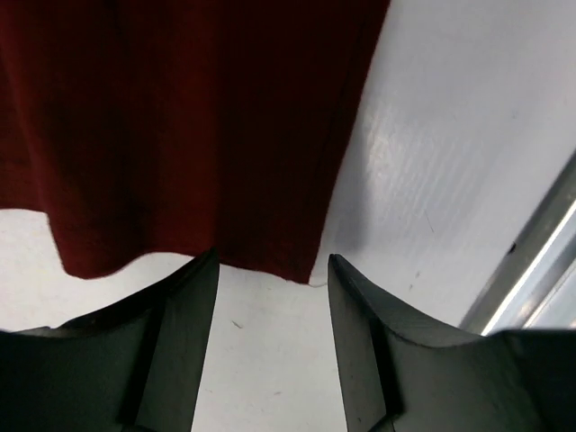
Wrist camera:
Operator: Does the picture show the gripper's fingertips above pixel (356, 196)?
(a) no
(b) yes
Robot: a
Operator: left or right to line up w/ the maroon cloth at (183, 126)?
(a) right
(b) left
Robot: b
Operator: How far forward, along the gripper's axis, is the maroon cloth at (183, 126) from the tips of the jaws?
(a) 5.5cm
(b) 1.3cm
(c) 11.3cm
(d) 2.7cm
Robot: d
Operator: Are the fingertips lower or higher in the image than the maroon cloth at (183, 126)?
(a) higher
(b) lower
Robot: b
